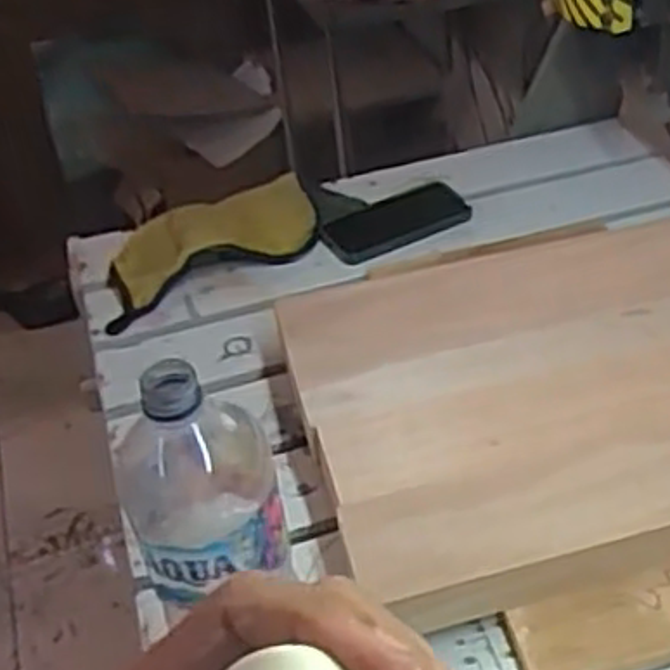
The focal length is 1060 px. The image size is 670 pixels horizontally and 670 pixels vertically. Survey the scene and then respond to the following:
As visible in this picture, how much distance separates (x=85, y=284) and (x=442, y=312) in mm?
418

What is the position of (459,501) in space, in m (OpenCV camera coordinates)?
(0.094, 0.125, 0.788)

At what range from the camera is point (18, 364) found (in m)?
2.28

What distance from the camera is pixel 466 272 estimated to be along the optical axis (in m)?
1.00

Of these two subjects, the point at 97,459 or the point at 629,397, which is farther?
the point at 97,459

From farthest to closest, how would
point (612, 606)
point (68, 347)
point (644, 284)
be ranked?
point (68, 347)
point (644, 284)
point (612, 606)

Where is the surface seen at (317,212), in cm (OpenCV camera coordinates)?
(-1.7, -13.8, 119.2)

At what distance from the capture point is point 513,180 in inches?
48.47

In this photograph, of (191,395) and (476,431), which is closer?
(191,395)

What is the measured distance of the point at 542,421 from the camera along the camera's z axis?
832 millimetres

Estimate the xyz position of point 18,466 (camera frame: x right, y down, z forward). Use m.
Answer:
(-0.587, 0.246, 2.058)

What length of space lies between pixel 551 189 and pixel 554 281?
28.9cm

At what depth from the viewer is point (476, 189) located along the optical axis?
4.009ft

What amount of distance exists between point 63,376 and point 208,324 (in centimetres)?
123.8

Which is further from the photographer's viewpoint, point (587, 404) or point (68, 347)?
point (68, 347)

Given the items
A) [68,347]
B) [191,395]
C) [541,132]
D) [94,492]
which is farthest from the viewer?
[68,347]

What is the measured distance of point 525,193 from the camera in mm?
1222

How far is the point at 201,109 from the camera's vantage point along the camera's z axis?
2135mm

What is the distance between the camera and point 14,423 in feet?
6.98

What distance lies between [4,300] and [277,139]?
0.77 meters

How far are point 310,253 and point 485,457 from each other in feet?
1.34

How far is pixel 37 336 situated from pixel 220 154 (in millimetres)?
592

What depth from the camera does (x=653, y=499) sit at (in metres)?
0.77
